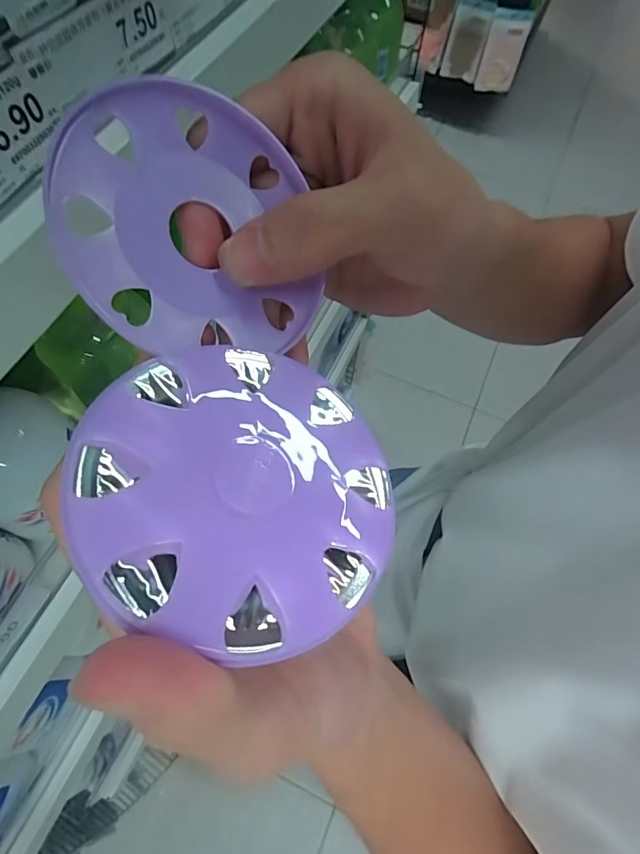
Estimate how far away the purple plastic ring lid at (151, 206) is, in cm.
12.5
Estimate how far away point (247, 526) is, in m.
0.101
